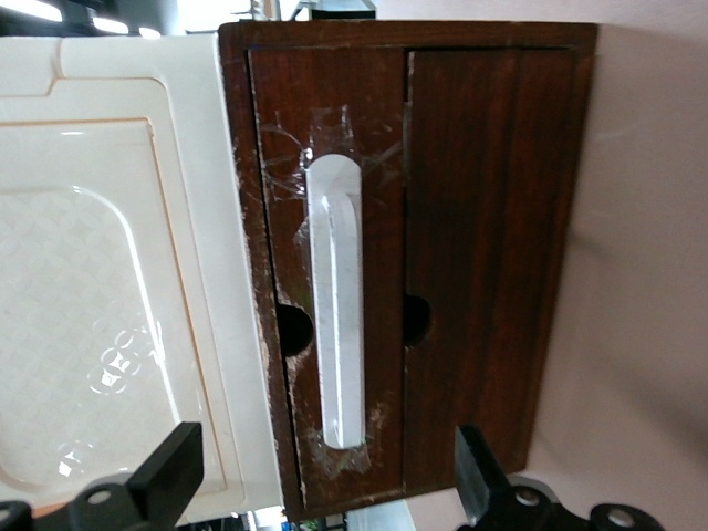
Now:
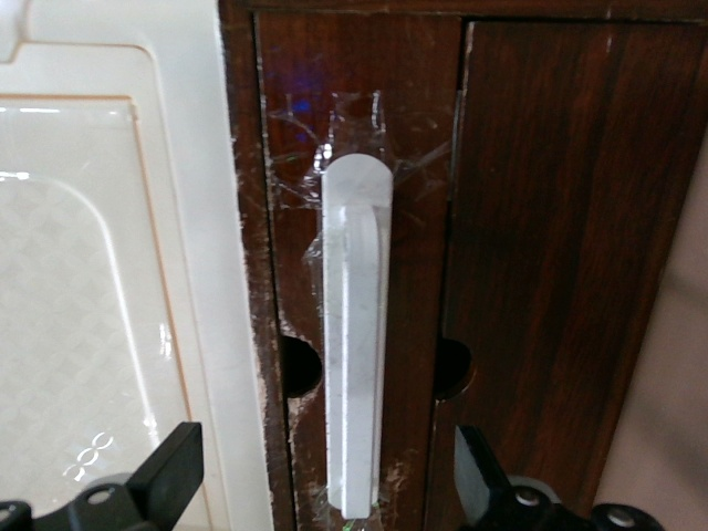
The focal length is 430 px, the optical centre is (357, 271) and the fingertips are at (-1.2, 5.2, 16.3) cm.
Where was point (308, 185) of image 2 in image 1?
[295, 180]
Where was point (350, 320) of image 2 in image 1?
[338, 282]
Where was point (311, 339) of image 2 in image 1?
[303, 305]
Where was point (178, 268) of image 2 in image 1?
[190, 256]
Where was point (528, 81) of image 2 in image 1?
[455, 93]
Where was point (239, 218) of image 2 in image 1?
[241, 210]
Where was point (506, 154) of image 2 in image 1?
[444, 148]
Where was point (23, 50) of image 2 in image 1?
[57, 85]
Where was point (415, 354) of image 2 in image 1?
[386, 310]
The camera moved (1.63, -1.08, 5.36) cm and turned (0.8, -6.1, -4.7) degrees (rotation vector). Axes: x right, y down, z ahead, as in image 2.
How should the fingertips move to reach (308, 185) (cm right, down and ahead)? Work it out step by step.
Match in image 1: (295, 180)
Lens distortion: small
Without the rotation = (295, 180) rotated by (-0.8, 6.1, 4.7) degrees = (349, 184)
Shift in x = 349 − 308 = 41 px
Pixels from centre = 349 − 357 = -8 px
Depth = (focal length × move right − pixels from centre × move ahead) ÷ shift = (430 × 1.63 − (-8) × 5.36) ÷ 41 = (700.9 − (-42.88)) ÷ 41 = 743.78 ÷ 41 = 18.1 cm
Right of the camera = (x − centre x) × depth ÷ focal length = (308 − 357) × 18.1 ÷ 430 = -2.1 cm
Down from the camera = (y − centre y) × depth ÷ focal length = (185 − 271) × 18.1 ÷ 430 = -3.6 cm
Offset = (right, down, depth) − fingertips = (-2.1, -3.6, 18.1) − (-1.2, 5.2, 16.3) = (-0.9, -8.8, 1.8) cm
Between the fingers? no
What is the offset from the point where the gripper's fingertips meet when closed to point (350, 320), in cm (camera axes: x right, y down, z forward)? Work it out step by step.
Match in image 1: (338, 282)
Lens distortion: small
Without the rotation = (338, 282) rotated by (-0.8, 6.1, 4.7) degrees = (383, 288)
Shift in x = 383 − 350 = 33 px
Pixels from centre = 383 − 357 = 26 px
Depth = (focal length × move right − pixels from centre × move ahead) ÷ shift = (430 × 1.63 − 26 × 5.36) ÷ 33 = (700.9 − 139.36) ÷ 33 = 561.54 ÷ 33 = 17.0 cm
Right of the camera = (x − centre x) × depth ÷ focal length = (350 − 357) × 17.0 ÷ 430 = -0.3 cm
Down from the camera = (y − centre y) × depth ÷ focal length = (320 − 271) × 17.0 ÷ 430 = 1.9 cm
Offset = (right, down, depth) − fingertips = (-0.3, 1.9, 17.0) − (-1.2, 5.2, 16.3) = (0.9, -3.3, 0.7) cm
Between the fingers? no
